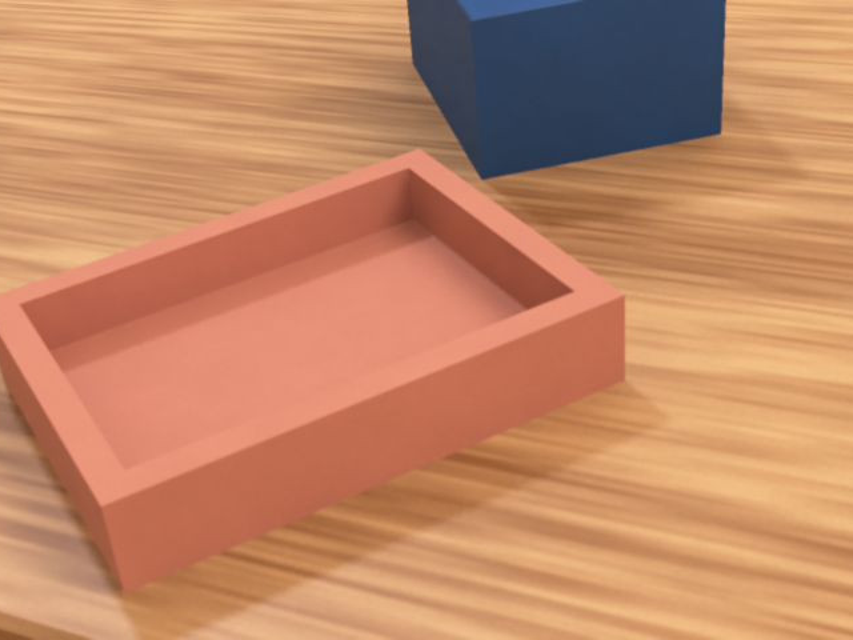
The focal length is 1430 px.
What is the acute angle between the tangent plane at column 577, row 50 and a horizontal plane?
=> 90°
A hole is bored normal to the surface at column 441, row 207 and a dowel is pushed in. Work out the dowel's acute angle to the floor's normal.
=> 90°
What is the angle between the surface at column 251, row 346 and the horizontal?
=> 0°
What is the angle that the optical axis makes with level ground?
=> 34°
